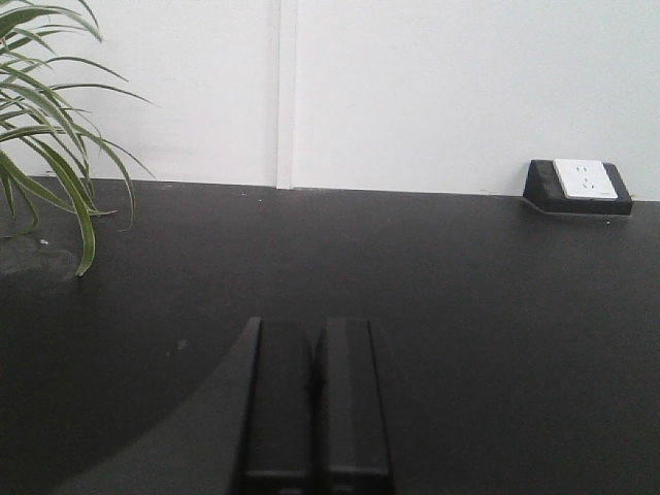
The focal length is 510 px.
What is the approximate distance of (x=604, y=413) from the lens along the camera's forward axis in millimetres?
375

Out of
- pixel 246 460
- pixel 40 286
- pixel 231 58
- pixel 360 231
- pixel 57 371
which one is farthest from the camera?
pixel 231 58

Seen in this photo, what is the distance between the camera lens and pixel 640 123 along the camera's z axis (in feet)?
2.894

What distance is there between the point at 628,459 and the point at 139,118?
0.779 m

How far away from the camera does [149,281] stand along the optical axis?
21.06 inches

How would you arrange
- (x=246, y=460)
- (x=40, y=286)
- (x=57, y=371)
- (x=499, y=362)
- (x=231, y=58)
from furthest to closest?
(x=231, y=58), (x=40, y=286), (x=499, y=362), (x=57, y=371), (x=246, y=460)

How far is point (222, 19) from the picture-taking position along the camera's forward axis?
794 millimetres

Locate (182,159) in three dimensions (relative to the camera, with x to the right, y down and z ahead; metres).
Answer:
(-0.231, -0.113, 0.866)

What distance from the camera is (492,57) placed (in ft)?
2.734

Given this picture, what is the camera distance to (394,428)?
0.267 feet

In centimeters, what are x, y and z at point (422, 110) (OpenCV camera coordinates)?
(17.4, -19.4, 86.0)

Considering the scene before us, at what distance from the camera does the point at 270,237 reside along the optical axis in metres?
0.669

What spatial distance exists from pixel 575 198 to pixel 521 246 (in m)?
0.219

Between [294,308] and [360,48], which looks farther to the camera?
[360,48]

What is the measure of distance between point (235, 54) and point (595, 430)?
696 millimetres

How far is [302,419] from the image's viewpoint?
0.283 ft

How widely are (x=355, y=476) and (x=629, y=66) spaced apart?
973 mm

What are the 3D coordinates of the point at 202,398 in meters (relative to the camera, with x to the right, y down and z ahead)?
(-0.019, 0.029, 0.085)

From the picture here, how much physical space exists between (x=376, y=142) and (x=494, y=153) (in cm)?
20.7

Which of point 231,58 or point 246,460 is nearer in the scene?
point 246,460

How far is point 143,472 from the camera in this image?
2.54 inches

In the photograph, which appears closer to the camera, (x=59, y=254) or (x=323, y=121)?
(x=59, y=254)

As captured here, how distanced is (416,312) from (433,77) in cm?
48.1
